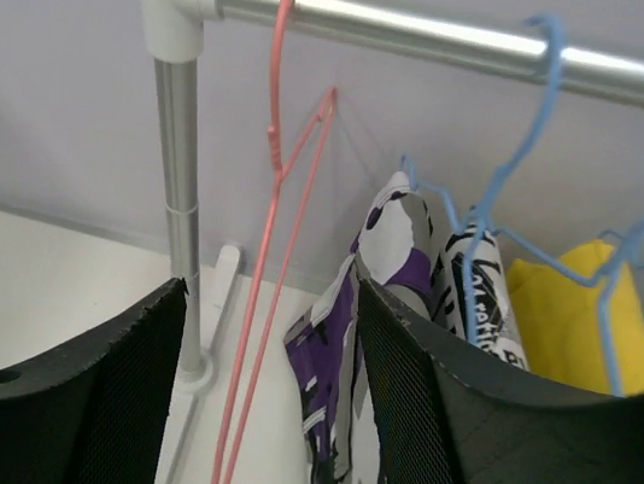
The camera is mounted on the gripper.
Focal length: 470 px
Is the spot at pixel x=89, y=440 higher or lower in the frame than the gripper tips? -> lower
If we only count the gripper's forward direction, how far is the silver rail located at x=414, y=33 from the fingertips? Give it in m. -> 0.087
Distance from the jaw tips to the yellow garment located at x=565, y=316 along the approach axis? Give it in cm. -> 11.5
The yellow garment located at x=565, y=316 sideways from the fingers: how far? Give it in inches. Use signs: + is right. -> +9.7
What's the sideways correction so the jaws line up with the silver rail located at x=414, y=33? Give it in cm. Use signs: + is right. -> +5.4
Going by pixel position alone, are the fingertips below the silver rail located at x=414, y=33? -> yes
